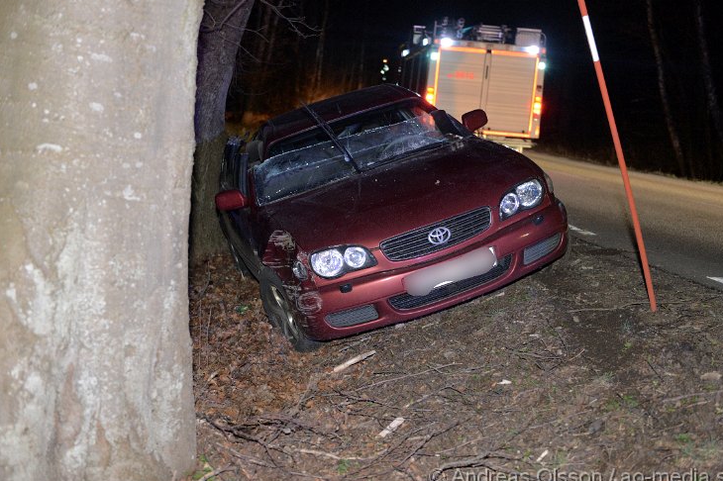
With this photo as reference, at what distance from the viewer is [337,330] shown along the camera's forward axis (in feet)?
18.4

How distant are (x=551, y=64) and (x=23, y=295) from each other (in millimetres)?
43345

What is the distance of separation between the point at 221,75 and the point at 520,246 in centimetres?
494

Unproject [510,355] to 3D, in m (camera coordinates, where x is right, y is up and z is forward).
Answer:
(0.98, -0.76, 5.25)

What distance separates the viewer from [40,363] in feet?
11.3

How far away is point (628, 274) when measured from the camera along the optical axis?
6507 millimetres

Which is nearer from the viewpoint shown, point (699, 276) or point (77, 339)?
point (77, 339)

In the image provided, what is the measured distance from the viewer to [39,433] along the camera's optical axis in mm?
3512

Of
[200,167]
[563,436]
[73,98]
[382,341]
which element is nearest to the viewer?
[73,98]

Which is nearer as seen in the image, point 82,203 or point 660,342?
point 82,203

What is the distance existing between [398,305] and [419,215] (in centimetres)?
65

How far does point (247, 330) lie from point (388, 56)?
59.6m

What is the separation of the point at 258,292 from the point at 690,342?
15.0 ft

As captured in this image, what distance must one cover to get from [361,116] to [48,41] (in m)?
4.33

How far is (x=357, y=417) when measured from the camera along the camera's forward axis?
16.1ft

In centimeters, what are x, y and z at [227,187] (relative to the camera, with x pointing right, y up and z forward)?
(-137, 54, 819)

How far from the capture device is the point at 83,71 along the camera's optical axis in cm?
330

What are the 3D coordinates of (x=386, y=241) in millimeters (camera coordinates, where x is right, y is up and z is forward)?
(175, -10, 5535)

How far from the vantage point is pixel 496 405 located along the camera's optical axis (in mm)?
4643

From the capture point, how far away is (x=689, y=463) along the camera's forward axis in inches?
145

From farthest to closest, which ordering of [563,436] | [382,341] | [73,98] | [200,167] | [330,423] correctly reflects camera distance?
[200,167] > [382,341] > [330,423] > [563,436] > [73,98]

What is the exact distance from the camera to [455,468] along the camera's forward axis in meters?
4.05
